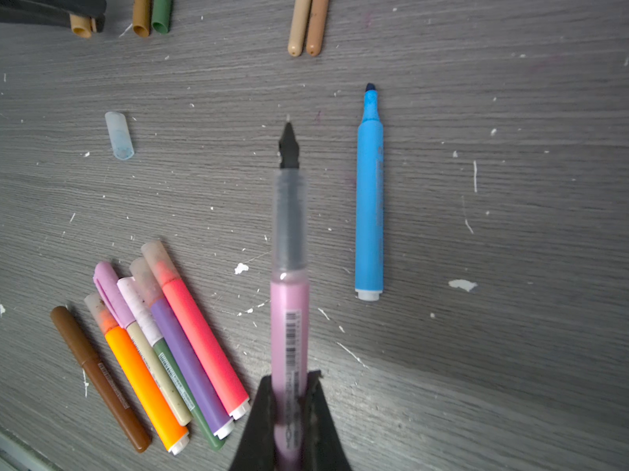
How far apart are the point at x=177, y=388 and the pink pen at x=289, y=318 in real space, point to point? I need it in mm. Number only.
156
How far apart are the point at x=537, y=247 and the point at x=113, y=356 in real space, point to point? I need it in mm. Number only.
300
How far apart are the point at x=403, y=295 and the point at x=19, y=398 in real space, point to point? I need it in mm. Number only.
361
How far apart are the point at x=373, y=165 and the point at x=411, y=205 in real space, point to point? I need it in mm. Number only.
33
